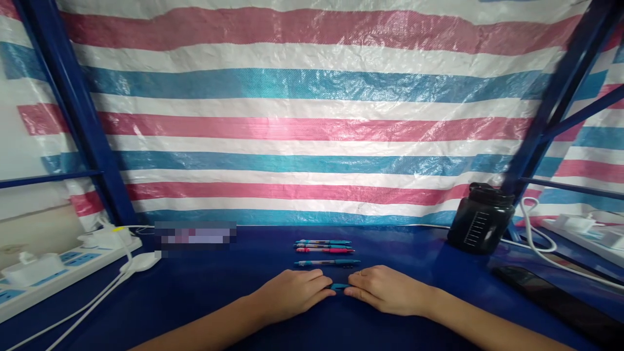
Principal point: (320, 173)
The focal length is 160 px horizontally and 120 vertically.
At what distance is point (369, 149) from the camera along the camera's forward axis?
46.8cm

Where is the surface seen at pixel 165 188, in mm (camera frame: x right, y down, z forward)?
(-517, 65, 521)

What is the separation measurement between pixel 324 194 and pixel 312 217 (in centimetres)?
12.4

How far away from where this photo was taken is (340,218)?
54.8 centimetres

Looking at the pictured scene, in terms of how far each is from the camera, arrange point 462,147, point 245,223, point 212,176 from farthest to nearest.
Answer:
1. point 245,223
2. point 212,176
3. point 462,147

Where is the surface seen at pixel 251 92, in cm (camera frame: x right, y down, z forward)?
(-16.8, -26.3, 38.0)

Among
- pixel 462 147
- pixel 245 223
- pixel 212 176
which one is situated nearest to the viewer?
pixel 462 147

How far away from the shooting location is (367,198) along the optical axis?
1.703 ft

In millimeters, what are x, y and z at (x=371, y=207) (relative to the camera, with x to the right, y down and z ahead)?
(168, 147, 513)

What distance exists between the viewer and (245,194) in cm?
54.0

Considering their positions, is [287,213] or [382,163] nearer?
[382,163]

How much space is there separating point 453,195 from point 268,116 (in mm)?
693

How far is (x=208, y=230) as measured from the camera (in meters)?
0.434

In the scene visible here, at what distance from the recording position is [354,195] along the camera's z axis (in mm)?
529

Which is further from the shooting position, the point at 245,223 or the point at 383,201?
the point at 245,223

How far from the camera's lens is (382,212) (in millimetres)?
517

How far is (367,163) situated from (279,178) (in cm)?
29.4

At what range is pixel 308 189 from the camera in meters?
0.530

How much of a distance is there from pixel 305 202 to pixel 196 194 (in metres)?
0.377

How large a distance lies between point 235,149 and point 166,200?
1.158 ft

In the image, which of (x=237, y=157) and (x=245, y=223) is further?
(x=245, y=223)

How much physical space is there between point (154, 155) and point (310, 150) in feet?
1.571

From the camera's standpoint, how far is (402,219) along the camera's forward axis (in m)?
0.532
